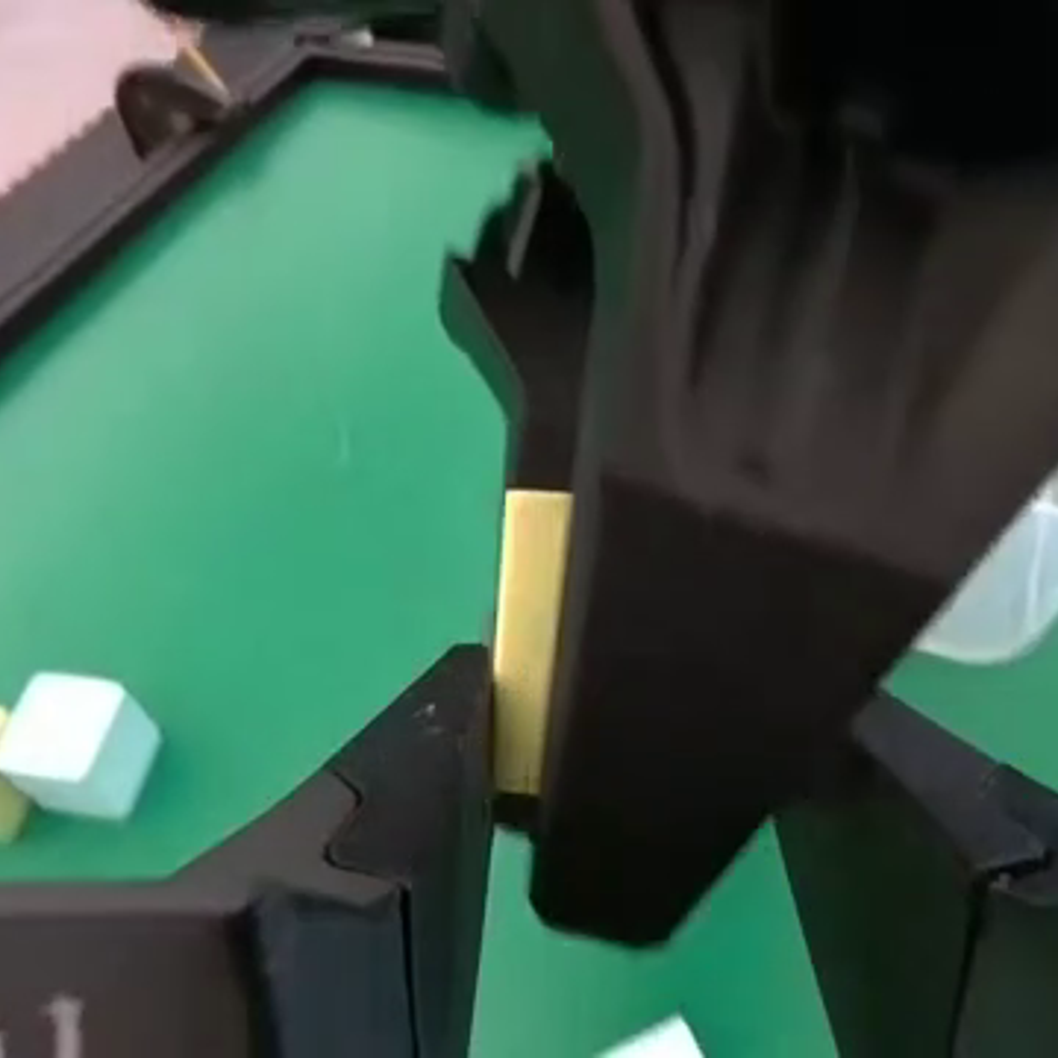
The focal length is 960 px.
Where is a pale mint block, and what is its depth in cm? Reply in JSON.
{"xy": [74, 750], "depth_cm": 25.9}
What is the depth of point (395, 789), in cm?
7.1
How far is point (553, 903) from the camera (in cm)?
7.7
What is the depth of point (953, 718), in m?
0.274
